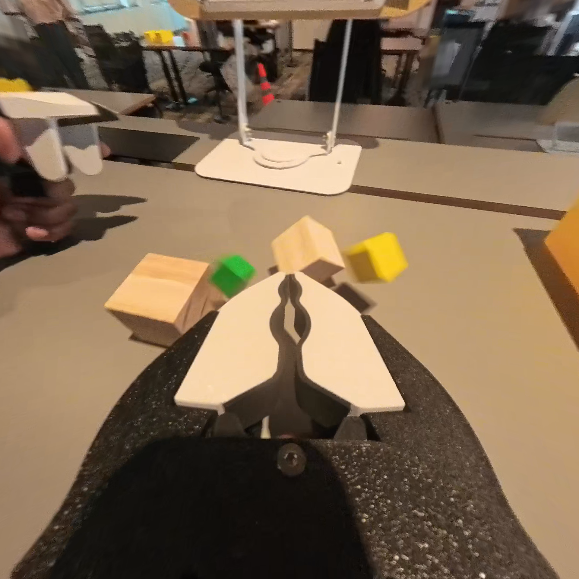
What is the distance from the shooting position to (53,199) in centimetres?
23.1

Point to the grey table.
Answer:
(438, 313)

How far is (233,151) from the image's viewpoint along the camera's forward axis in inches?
15.24

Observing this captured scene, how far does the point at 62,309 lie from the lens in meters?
0.214

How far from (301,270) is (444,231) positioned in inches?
7.72

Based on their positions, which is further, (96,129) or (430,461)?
(96,129)

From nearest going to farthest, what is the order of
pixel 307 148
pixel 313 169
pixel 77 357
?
1. pixel 77 357
2. pixel 313 169
3. pixel 307 148

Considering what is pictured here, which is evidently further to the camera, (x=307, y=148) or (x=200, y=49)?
(x=200, y=49)

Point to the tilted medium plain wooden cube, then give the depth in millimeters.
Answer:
(307,247), 163 millimeters

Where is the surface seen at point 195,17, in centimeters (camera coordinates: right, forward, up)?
(-12.0, 30.9, 34.6)

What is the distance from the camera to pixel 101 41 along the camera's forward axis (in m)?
2.899

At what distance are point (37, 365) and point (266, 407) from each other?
8.49 inches

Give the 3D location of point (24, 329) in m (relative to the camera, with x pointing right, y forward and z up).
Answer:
(-0.222, 0.203, -0.033)

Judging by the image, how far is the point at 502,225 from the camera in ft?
0.877

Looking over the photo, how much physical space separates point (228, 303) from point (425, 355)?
6.17 inches

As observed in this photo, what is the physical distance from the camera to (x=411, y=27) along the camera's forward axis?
3.972 metres

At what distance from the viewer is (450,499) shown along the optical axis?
0.044 m

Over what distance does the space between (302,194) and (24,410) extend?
0.321 meters

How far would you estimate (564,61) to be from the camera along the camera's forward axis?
1.496 m
